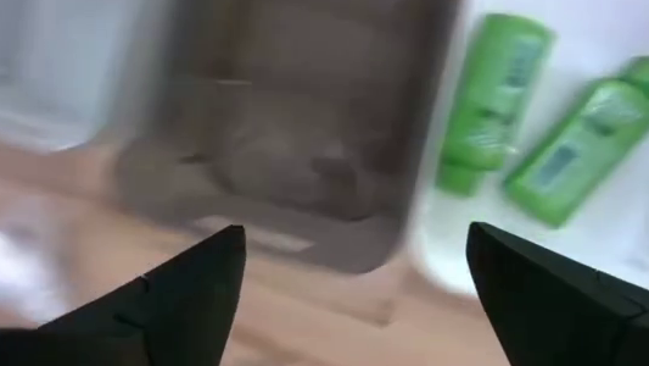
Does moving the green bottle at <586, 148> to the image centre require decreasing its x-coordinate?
Yes
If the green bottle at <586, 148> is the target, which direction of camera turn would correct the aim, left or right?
Right
